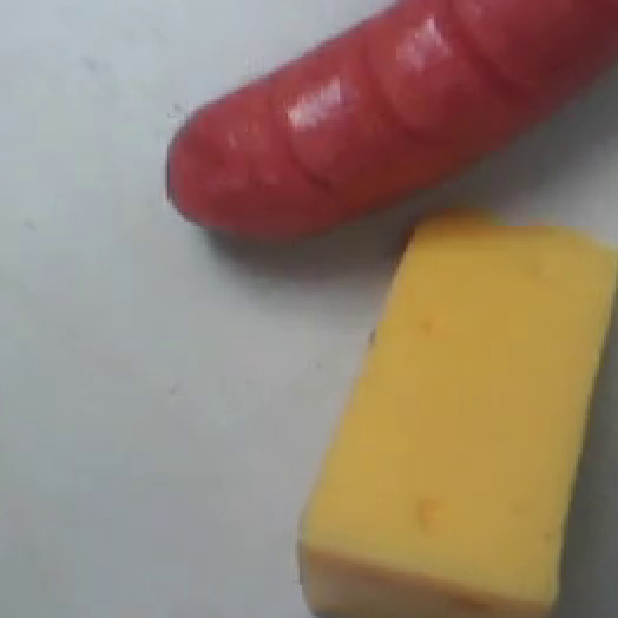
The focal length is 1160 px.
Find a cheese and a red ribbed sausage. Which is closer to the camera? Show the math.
Cheese: at (435, 515), depth ≈ 14.8 cm
Red ribbed sausage: at (439, 79), depth ≈ 17.6 cm
Depths: 14.8 < 17.6
Closer to the camera: cheese
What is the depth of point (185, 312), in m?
0.203
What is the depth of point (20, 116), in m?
0.214
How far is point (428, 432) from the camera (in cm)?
15.6
